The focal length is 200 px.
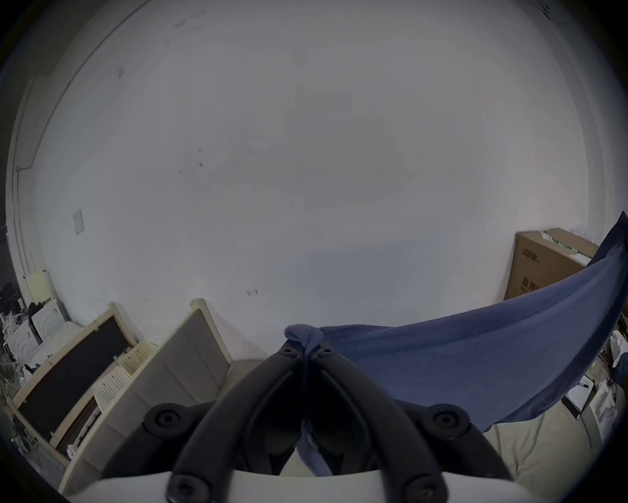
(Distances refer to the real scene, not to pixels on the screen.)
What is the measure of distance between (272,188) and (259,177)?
58 millimetres

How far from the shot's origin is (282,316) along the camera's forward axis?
796mm

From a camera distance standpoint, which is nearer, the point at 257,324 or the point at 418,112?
the point at 418,112

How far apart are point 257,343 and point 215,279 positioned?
368 mm

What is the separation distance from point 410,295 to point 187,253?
3.065 ft

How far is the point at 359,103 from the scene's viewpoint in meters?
0.522

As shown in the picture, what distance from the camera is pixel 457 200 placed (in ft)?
1.961

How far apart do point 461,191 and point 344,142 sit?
46.6 cm

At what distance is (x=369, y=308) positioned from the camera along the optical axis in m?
0.758

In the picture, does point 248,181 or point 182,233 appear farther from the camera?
point 182,233

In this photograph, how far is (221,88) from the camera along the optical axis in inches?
20.26

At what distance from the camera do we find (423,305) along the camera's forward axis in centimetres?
74.3

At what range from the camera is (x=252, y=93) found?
1.719 feet

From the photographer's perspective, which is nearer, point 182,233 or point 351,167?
point 351,167

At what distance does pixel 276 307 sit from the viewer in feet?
2.568

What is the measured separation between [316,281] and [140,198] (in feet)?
2.895

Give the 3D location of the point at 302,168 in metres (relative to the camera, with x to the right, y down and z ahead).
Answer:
(-0.037, -0.269, 0.607)

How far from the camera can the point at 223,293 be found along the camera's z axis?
781 millimetres

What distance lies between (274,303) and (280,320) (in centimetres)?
8.5

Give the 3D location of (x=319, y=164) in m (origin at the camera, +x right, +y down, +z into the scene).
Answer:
(0.019, -0.278, 0.600)

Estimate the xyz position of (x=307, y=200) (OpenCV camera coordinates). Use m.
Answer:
(-0.022, -0.166, 0.641)
